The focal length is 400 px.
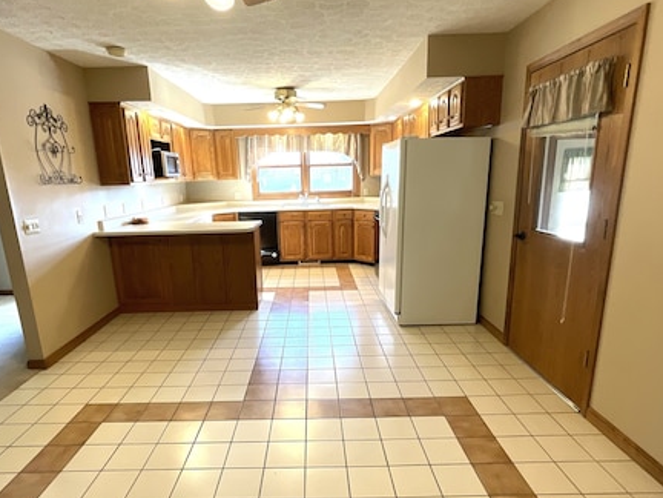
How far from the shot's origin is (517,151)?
3.19 m

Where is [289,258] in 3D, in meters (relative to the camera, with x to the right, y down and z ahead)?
(-0.71, 0.18, 6.35)

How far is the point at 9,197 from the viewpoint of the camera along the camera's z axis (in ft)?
8.95

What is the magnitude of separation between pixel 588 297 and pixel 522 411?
0.77m

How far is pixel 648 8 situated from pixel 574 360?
1851mm

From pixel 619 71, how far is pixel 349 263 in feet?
14.9

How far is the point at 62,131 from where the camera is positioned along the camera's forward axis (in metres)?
3.40

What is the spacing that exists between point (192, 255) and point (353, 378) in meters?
2.32

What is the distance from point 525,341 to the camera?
9.96 ft

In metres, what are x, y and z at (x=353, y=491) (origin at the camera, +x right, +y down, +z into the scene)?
(0.10, 1.11, 1.76)

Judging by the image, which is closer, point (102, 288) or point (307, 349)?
point (307, 349)

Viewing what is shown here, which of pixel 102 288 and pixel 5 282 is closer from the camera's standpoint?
pixel 102 288

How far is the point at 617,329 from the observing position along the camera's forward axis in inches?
85.2

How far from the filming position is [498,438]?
2150 millimetres

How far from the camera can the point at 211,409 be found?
2382mm

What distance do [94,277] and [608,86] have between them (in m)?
4.25

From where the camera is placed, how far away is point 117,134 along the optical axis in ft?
12.9

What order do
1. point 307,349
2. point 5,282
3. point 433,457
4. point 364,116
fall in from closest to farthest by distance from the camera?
point 433,457
point 307,349
point 5,282
point 364,116

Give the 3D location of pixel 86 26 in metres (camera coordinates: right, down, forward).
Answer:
(-1.71, -1.53, 2.76)

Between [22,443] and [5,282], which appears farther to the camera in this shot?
[5,282]

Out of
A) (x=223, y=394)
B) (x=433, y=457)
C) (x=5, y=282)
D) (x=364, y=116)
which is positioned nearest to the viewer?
(x=433, y=457)

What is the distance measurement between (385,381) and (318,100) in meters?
4.71

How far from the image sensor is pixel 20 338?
3.52 metres
